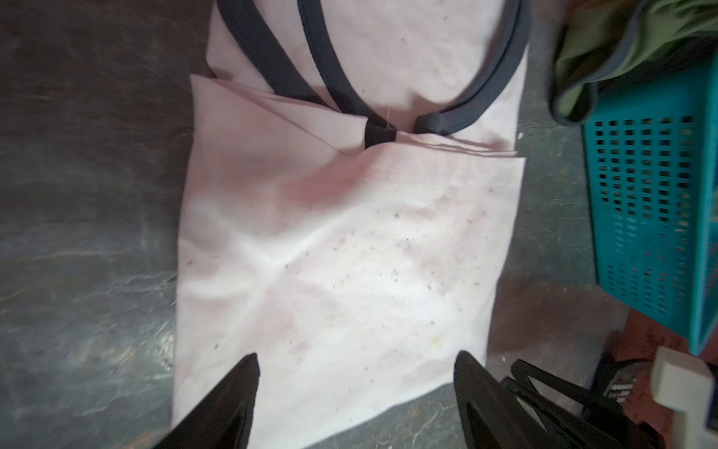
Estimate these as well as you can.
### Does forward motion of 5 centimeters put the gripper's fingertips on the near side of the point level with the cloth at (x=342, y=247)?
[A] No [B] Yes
[B]

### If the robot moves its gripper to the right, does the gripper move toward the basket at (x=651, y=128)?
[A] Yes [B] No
[A]

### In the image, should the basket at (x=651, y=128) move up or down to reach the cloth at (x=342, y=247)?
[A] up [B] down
[B]

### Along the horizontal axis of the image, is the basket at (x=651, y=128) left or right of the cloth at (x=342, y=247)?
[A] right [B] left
[A]

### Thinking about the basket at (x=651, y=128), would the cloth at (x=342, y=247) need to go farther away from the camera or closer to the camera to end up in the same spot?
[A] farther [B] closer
[A]

